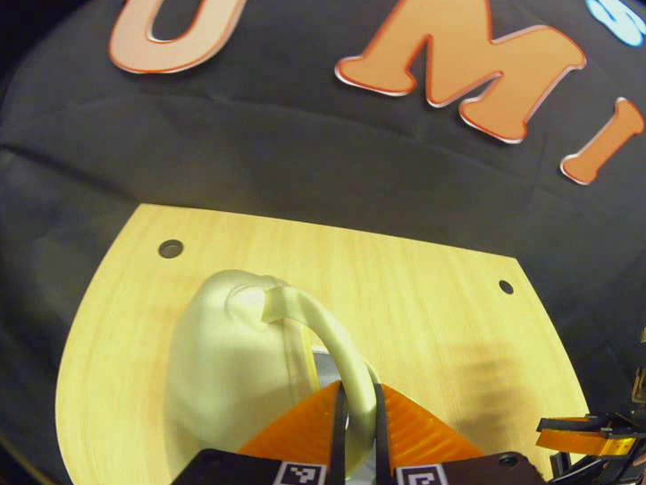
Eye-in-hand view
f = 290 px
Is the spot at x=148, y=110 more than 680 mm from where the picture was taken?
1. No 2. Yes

1

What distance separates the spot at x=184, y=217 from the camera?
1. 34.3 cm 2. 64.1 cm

2

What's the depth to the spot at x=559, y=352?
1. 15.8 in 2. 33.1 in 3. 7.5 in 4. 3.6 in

1

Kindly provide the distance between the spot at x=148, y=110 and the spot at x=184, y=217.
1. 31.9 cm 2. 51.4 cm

1

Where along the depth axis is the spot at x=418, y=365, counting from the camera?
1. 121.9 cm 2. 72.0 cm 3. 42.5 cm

3

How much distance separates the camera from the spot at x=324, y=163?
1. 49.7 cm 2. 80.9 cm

1

